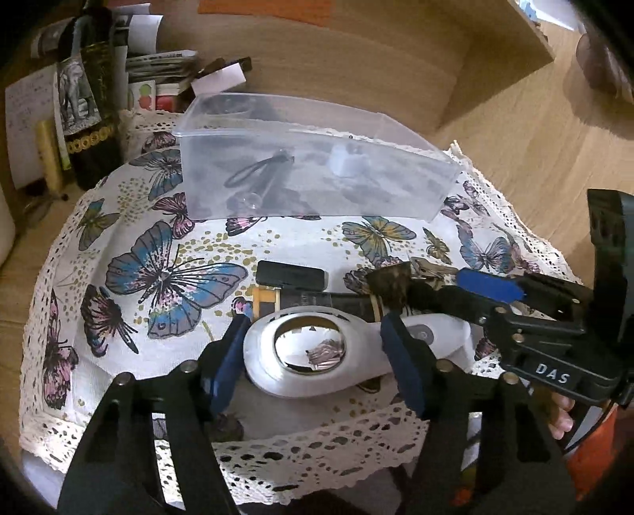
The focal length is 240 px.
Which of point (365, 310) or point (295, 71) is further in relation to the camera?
point (295, 71)

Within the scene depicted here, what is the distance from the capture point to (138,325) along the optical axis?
0.106 m

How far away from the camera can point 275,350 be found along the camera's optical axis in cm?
9.4

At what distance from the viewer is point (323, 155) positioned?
6.41 inches

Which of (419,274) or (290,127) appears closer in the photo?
(419,274)

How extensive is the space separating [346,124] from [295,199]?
0.216m

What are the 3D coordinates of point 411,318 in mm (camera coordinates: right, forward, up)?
(57, 137, -37)

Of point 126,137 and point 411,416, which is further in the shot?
point 126,137

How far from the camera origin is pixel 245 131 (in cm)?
13.1

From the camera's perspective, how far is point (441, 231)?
0.816ft

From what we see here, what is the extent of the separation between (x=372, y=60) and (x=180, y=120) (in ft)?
1.236

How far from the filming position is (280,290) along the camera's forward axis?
0.466 feet

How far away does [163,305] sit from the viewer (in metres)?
0.120

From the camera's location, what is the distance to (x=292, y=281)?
0.496ft

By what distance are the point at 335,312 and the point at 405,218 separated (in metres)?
0.170

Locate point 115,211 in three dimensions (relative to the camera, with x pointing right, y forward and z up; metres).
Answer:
(-0.174, 0.155, 0.039)

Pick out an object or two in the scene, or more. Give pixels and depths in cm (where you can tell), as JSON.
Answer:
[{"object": "clear plastic box", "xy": [317, 174]}, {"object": "pine cone", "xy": [390, 287], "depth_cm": 15.2}, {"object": "dark cylinder", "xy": [291, 275], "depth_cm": 15.3}, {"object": "wine bottle", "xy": [89, 107]}]

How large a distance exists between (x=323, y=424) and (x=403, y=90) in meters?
0.527
